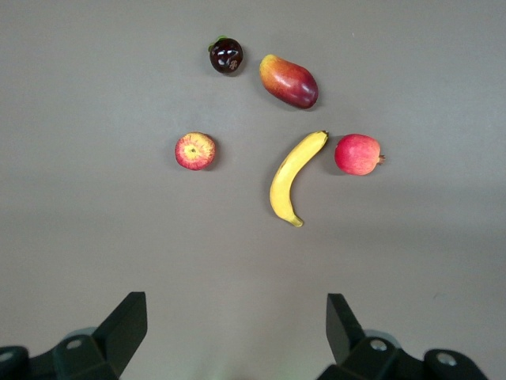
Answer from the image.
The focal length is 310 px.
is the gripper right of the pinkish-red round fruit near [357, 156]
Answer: nope
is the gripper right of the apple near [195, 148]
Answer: yep
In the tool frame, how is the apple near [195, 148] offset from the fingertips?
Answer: 9.9 cm left, 10.9 cm up, 40.3 cm forward
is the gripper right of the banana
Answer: nope
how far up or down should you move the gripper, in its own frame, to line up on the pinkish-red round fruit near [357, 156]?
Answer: 9.4 cm up
